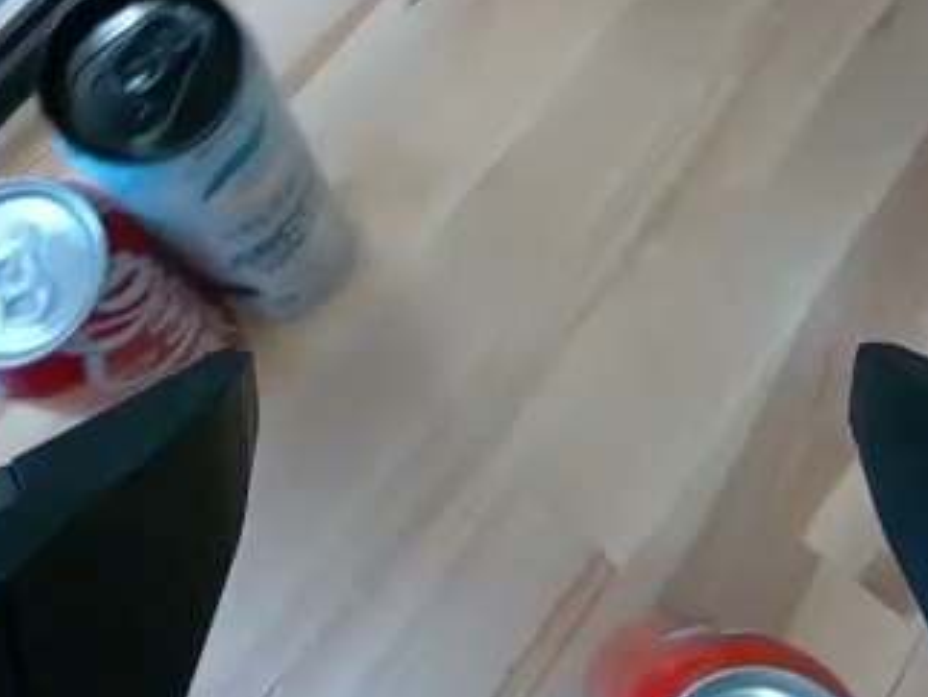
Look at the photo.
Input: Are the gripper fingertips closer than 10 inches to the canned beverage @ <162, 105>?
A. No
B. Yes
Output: B. Yes
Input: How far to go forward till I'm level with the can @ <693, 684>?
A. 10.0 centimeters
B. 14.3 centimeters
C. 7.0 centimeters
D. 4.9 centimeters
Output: C. 7.0 centimeters
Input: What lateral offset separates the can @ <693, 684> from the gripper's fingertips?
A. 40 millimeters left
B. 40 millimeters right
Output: B. 40 millimeters right
